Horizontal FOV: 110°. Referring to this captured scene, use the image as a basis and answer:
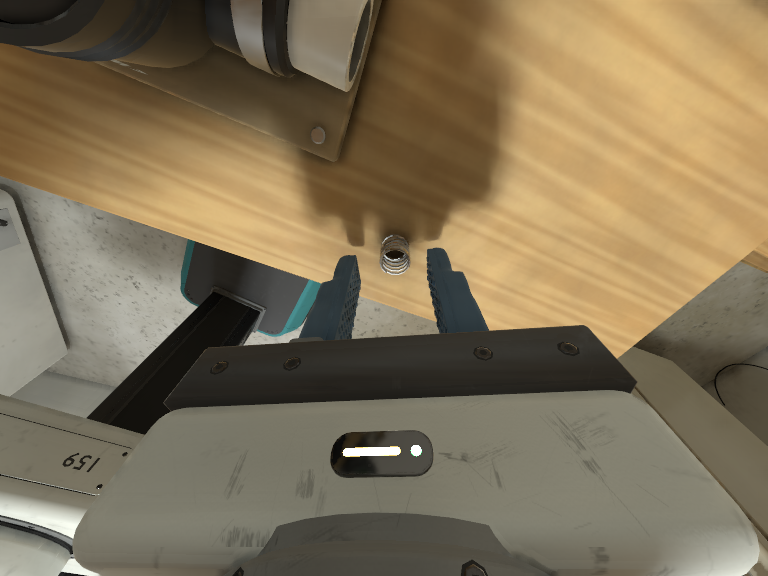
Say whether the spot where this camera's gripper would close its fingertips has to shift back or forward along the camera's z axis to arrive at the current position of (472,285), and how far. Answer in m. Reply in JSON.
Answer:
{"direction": "forward", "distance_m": 0.042}

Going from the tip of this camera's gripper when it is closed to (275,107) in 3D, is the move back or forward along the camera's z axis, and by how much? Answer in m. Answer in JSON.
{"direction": "back", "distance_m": 0.026}

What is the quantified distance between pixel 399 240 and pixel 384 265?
1.9 centimetres

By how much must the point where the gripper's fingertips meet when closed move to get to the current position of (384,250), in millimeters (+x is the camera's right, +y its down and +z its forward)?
(-5, -10, 6)

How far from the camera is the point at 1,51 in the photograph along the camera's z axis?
0.453 ft

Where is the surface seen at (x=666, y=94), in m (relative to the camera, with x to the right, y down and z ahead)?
(0.145, -0.099, 0.139)

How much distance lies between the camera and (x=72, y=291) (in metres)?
1.261

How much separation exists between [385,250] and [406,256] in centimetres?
2.2

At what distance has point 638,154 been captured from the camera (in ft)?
0.507

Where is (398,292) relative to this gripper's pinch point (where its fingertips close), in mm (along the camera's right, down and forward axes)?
(6, 16, 47)

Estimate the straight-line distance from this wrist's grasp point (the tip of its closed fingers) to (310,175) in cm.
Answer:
7.5

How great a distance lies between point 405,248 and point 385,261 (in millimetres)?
17

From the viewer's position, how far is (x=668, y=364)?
4.184ft

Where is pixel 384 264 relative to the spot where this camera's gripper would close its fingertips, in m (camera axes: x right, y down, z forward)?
(-0.005, -0.003, 0.016)

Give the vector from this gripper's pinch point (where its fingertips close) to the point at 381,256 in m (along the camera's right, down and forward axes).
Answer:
(-0.007, -0.007, 0.005)

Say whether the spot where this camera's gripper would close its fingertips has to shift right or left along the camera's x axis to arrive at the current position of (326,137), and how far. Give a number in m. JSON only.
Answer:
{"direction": "left", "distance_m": 0.036}

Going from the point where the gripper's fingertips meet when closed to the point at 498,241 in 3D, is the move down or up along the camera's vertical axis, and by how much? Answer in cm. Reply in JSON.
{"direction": "up", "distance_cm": 1.9}

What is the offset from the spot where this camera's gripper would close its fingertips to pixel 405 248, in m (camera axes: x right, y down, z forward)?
(0.009, -0.012, 0.011)

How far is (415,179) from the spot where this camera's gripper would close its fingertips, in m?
0.055

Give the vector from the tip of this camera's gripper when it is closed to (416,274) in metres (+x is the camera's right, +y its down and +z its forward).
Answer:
(0.019, 0.003, 0.038)
